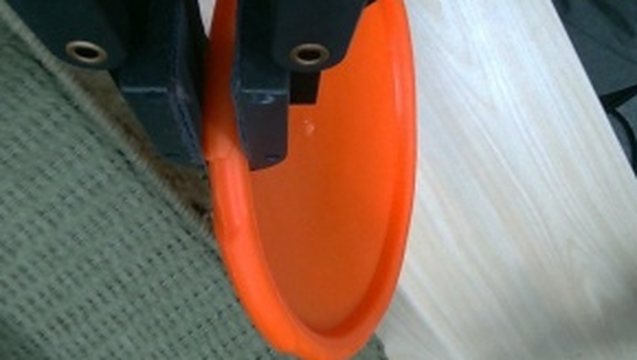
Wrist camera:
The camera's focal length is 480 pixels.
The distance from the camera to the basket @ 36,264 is 35.4 cm.
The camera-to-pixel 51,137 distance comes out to 32.1 cm.
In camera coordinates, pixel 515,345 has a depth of 46.1 cm.
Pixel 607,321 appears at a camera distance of 46.7 cm.
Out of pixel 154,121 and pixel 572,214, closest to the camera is pixel 154,121.
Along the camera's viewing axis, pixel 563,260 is 43.3 cm out.
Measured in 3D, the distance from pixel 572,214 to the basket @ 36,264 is 43.5 cm.
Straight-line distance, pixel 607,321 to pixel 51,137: 50.3 cm.
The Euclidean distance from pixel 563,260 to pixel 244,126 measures 42.2 cm.
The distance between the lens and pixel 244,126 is 8.3 cm.
